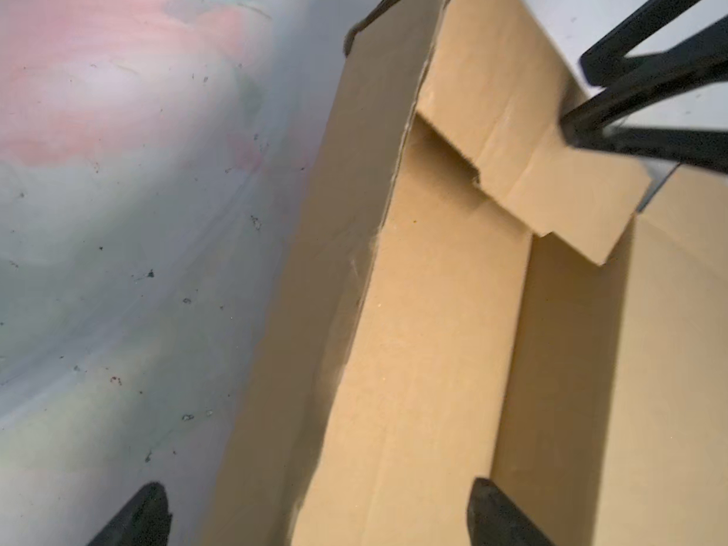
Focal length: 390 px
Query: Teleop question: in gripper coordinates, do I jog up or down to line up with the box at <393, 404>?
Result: down
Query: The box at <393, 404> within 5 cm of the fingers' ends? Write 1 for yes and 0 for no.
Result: 0
